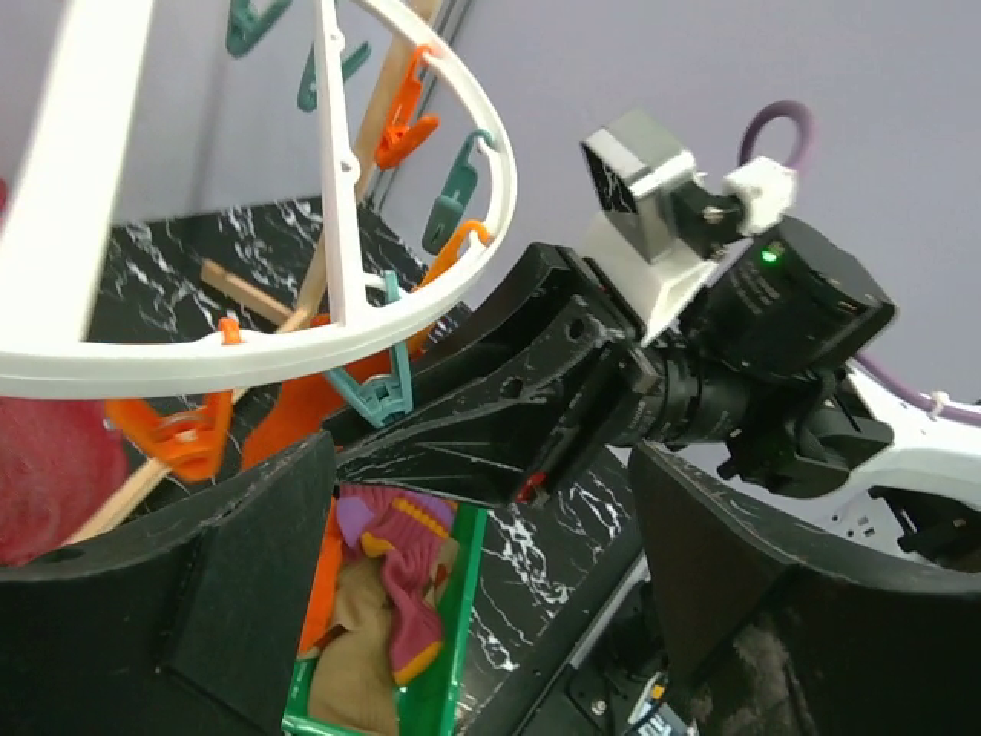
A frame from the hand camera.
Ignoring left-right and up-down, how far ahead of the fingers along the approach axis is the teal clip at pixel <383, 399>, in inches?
2.3
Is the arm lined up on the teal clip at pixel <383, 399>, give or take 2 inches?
nope
